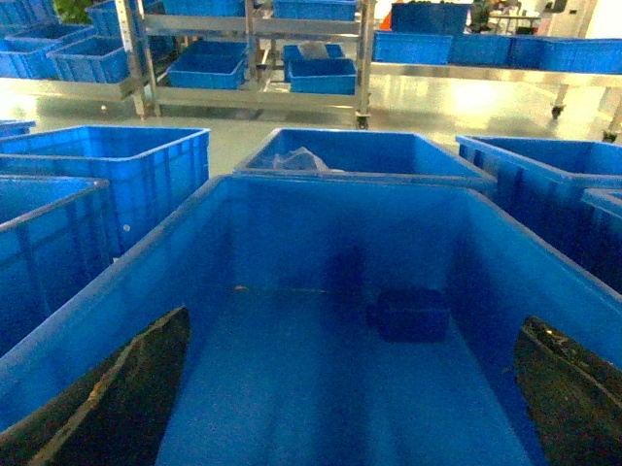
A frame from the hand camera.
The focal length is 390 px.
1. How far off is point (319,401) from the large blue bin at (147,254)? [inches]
8.3 in
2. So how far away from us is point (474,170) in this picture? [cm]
55.8 cm
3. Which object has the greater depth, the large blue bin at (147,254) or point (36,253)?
point (36,253)
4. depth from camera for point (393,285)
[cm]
52.9 cm
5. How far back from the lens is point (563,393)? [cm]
8.1 cm
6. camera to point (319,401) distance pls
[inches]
14.6 in
